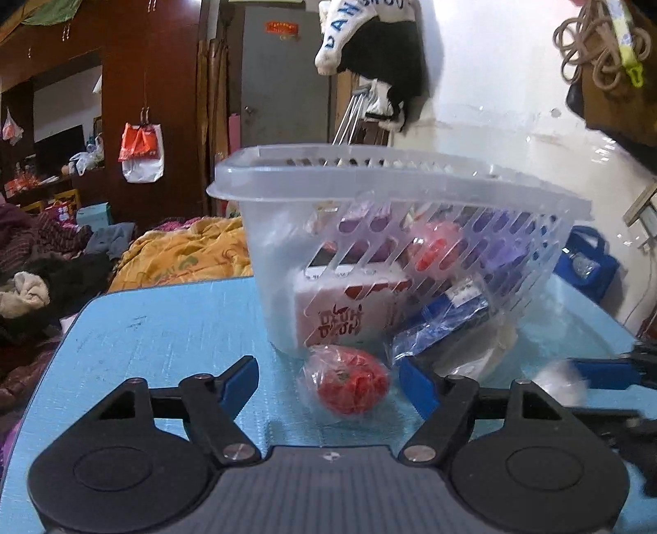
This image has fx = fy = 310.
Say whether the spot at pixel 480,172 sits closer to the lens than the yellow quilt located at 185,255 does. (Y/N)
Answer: Y
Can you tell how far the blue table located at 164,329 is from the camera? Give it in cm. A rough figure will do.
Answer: ~22 centimeters
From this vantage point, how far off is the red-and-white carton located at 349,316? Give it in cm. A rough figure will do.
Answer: ~19 centimeters
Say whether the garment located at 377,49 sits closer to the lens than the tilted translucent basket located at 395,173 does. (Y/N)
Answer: N
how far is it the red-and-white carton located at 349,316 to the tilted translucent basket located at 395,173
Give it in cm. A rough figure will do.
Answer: ~9 centimeters
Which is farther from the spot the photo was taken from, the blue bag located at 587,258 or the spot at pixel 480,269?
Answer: the blue bag located at 587,258
